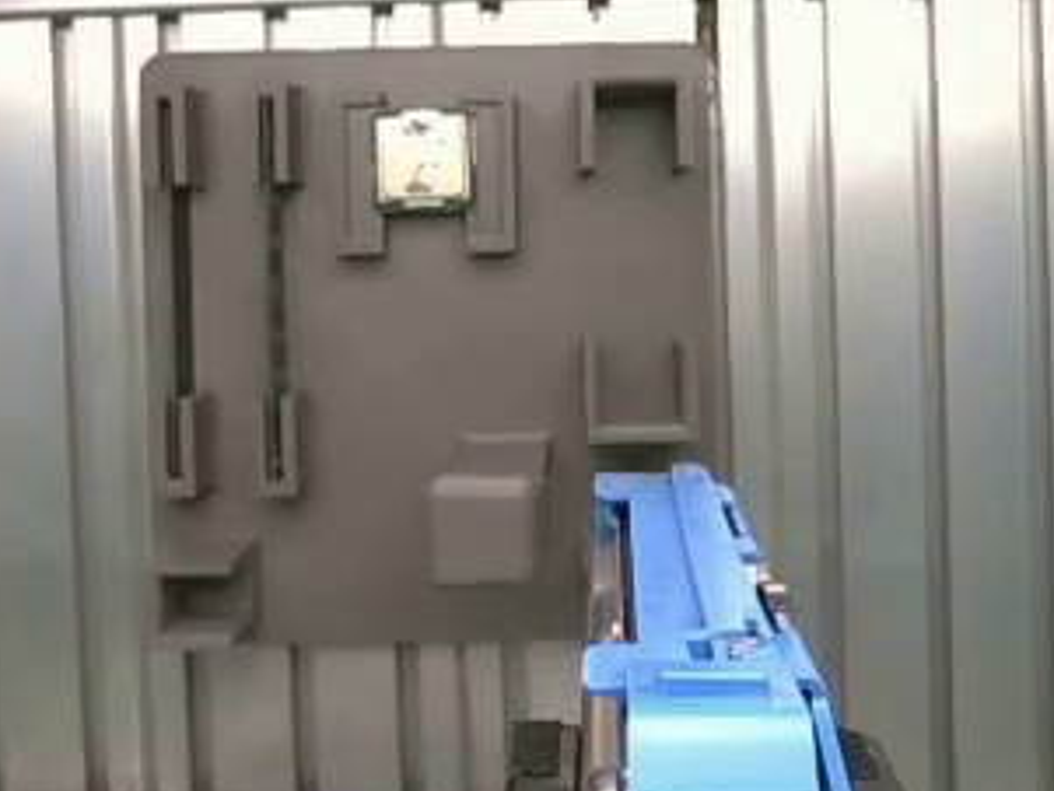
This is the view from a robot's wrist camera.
<question>Starting from the middle of the photo, should the arm slide left or right to touch the disk? Answer in JSON.</question>
<answer>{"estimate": "right"}</answer>
<question>If I poke the disk on its right side, will it slide toward the centre of the photo? Answer in JSON.</question>
<answer>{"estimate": "yes"}</answer>
